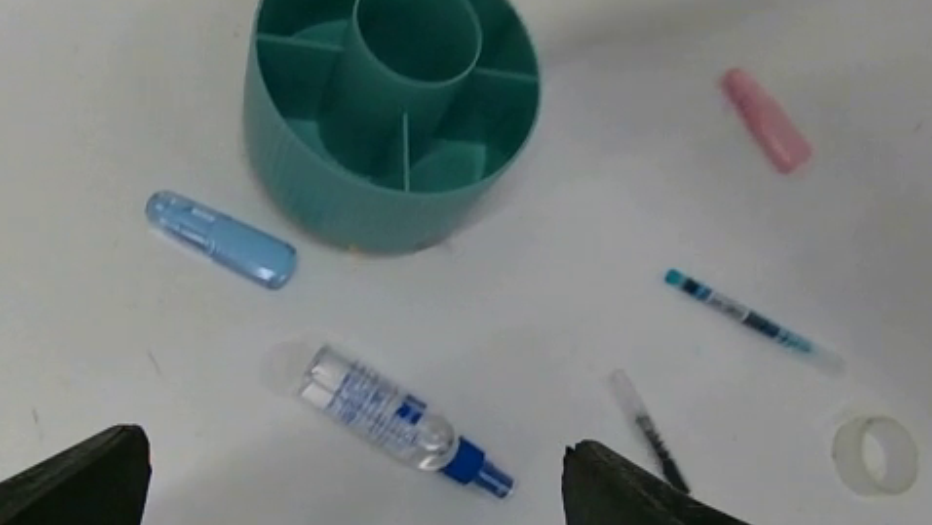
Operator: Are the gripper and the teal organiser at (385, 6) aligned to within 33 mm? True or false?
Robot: false
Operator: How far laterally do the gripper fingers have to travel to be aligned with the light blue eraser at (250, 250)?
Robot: left: 68 mm
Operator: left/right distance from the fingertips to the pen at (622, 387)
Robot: right: 153 mm
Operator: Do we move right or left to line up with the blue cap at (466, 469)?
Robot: right
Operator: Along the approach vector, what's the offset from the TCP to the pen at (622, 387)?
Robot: roughly 209 mm
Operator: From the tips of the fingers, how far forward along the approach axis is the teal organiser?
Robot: roughly 286 mm
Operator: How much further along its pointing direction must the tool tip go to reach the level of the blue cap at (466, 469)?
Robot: roughly 136 mm
